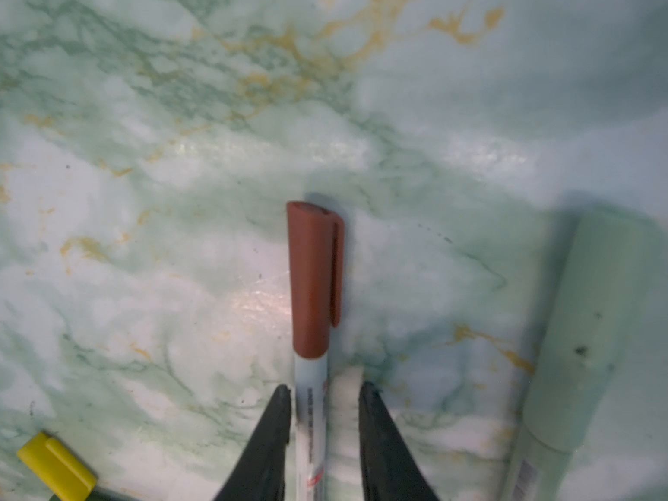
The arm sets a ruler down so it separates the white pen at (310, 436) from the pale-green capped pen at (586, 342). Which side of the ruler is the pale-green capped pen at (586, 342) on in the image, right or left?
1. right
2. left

1

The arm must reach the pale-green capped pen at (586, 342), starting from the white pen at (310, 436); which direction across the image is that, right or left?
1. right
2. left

1

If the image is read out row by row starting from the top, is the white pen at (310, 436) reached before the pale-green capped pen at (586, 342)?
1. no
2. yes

1

